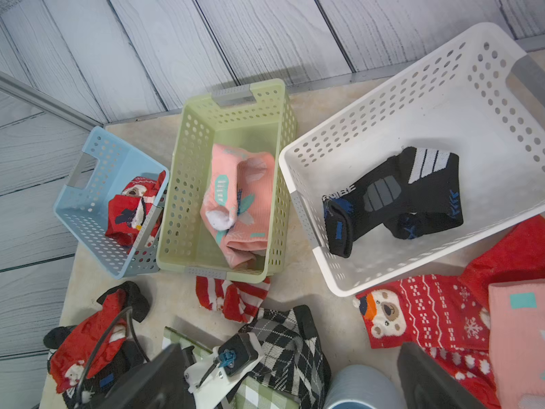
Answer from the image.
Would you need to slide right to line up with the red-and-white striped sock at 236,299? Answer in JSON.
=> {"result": false}
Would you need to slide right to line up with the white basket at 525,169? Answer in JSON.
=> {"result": true}
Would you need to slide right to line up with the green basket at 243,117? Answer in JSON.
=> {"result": false}
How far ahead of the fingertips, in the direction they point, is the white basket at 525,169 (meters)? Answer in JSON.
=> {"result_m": 0.227}
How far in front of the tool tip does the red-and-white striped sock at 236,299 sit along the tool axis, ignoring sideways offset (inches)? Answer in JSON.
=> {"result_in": 8.2}
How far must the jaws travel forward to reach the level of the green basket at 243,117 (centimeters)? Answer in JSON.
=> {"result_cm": 41.9}
